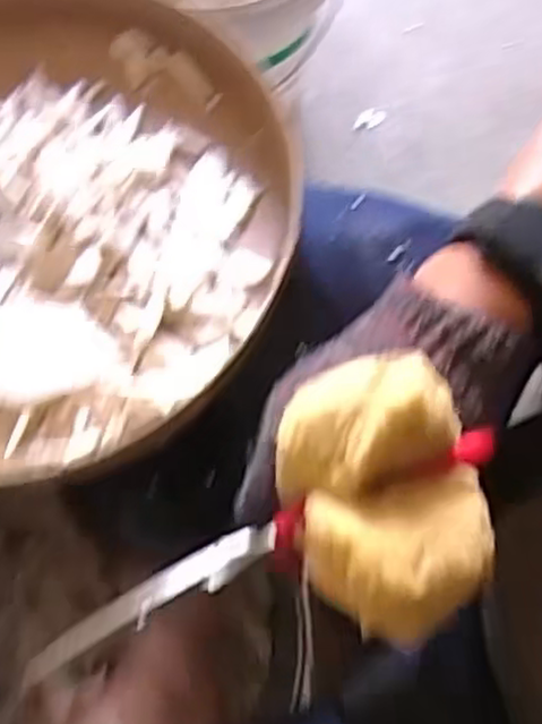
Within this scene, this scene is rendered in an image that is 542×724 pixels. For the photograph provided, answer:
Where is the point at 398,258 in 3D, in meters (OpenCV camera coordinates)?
(0.069, -0.060, 0.438)

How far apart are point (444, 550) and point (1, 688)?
1.651 feet

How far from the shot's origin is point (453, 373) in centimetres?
31.5

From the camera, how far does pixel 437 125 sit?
3.426 feet

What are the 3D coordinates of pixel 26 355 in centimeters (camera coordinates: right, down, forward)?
(-12.6, -0.5, 39.7)

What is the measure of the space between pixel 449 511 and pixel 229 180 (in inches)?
9.17

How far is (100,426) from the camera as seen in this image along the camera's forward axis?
0.39 metres

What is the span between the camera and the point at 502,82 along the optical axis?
1.05m

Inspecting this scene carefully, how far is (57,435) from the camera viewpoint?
0.38m

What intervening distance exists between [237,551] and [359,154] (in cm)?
81.3

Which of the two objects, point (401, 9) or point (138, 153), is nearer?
point (138, 153)

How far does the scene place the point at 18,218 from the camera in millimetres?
410

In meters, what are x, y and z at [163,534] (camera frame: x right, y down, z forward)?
(-0.074, 0.107, 0.543)

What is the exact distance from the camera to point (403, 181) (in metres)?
1.04

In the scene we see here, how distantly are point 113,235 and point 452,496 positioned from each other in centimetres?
21.5

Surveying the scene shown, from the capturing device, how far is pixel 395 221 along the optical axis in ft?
1.47

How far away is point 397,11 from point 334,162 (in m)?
0.26

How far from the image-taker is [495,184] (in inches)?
40.86

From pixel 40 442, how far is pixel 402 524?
0.601 feet
